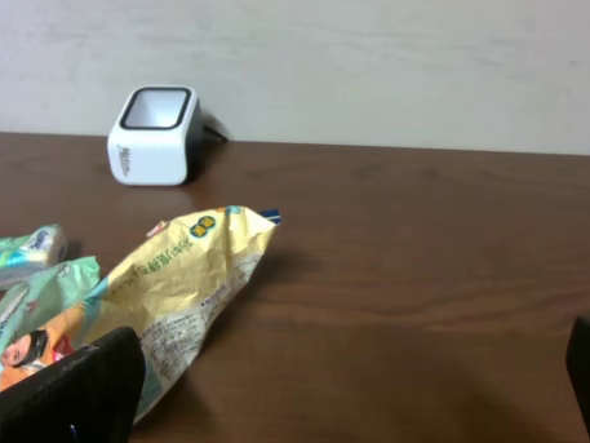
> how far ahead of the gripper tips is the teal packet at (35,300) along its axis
6 inches.
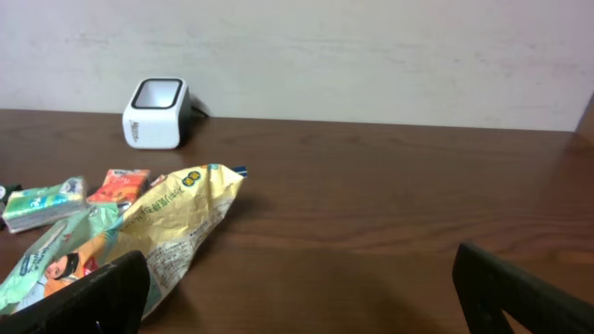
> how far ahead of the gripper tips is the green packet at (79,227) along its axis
6 inches.
